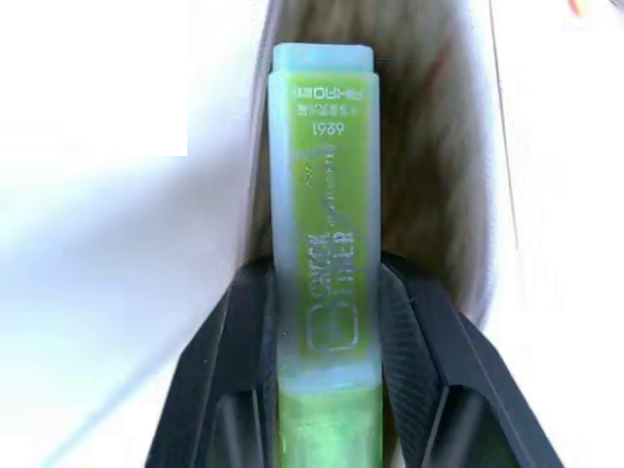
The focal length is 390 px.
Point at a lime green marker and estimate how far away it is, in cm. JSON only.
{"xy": [322, 206], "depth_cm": 8.7}
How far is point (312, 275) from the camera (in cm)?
8.7
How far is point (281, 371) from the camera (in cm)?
8.7
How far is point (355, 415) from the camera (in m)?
0.089
